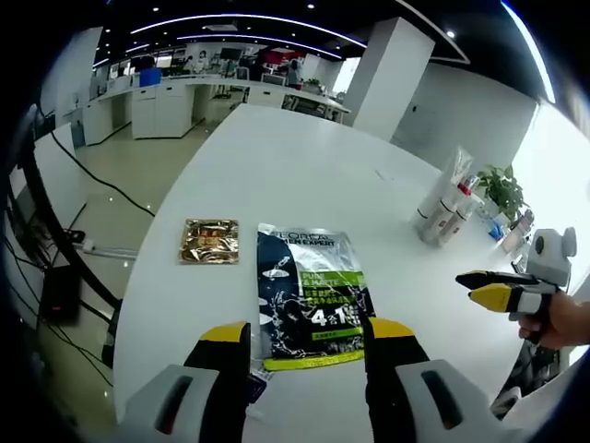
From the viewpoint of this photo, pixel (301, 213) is 26.7 cm away.
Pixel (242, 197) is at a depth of 25.4 cm.
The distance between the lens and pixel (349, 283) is 20.2 cm.
